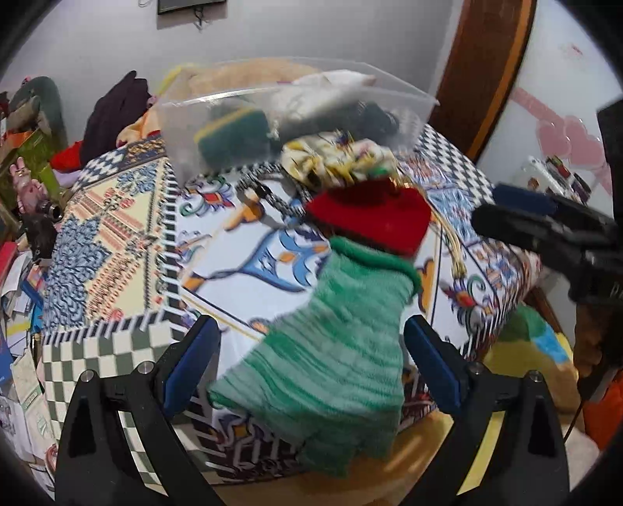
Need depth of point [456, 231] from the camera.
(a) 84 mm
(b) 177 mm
(b) 177 mm
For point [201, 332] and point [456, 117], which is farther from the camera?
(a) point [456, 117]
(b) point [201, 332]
(a) point [456, 117]
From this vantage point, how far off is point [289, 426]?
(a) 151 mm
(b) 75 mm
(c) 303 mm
(b) 75 mm
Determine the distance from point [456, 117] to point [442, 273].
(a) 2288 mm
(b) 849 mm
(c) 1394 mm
(a) 2288 mm
